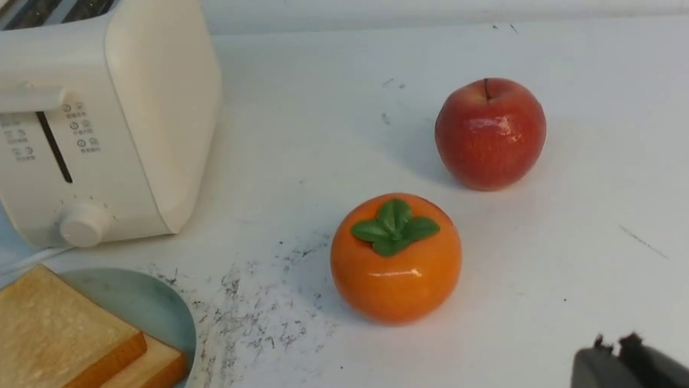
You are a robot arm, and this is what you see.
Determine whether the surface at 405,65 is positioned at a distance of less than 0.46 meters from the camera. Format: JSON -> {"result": false}
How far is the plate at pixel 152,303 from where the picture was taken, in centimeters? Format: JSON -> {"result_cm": 47.9}
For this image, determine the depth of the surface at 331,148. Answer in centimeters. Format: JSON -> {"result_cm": 62.5}
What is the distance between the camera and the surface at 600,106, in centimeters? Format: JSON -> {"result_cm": 61.4}
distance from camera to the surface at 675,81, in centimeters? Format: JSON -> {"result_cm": 62.9}
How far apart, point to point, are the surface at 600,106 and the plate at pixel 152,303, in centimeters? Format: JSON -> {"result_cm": 41.5}
